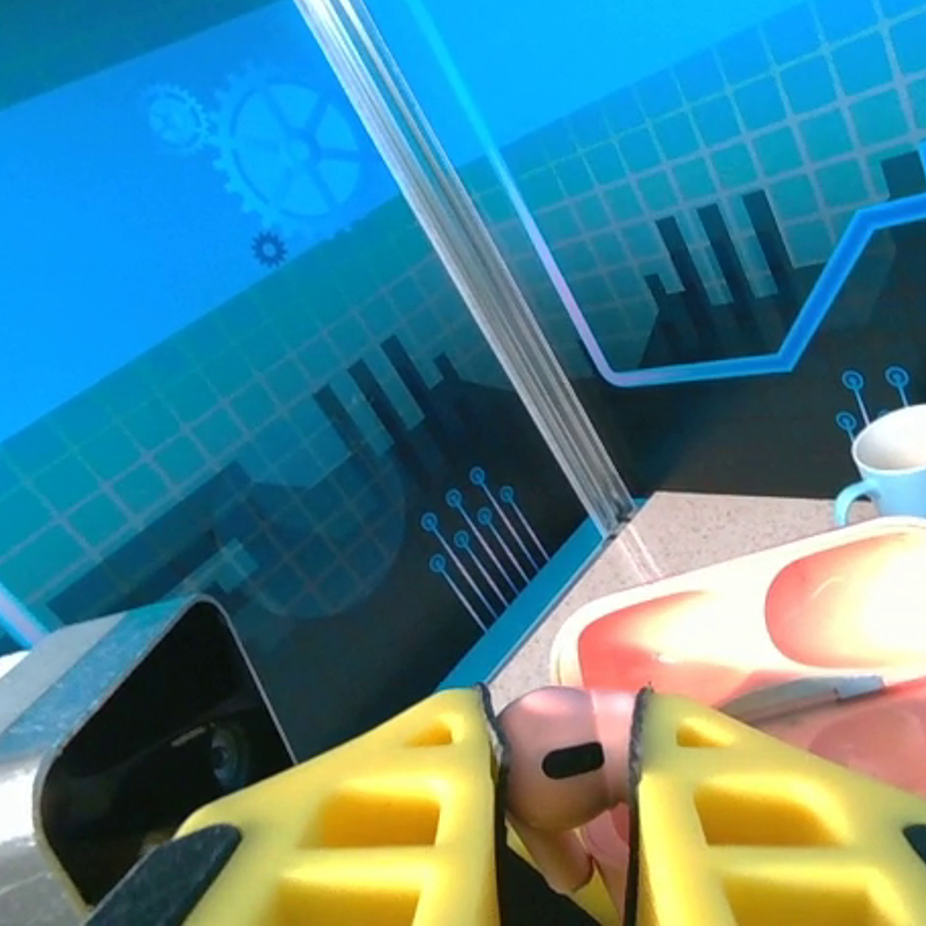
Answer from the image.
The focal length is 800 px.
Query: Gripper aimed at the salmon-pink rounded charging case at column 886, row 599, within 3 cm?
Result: No.
